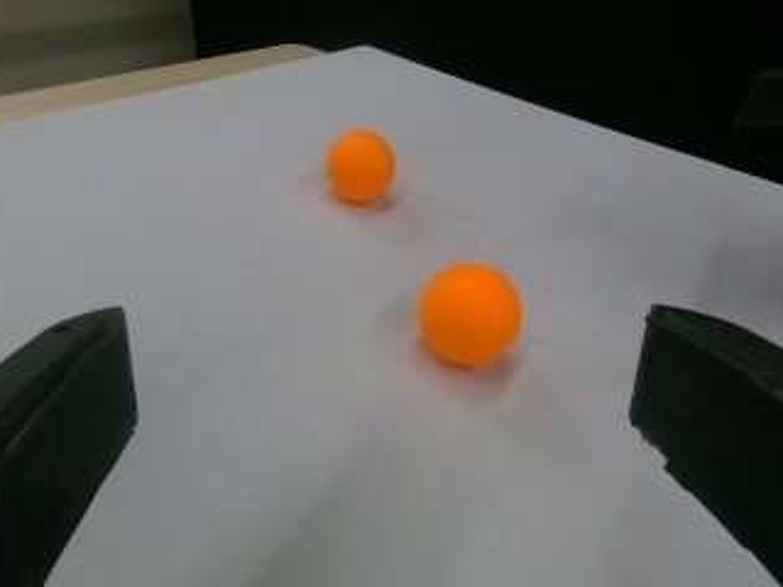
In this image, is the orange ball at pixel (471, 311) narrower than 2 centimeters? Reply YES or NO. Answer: NO
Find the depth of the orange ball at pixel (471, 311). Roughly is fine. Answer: 19 centimeters
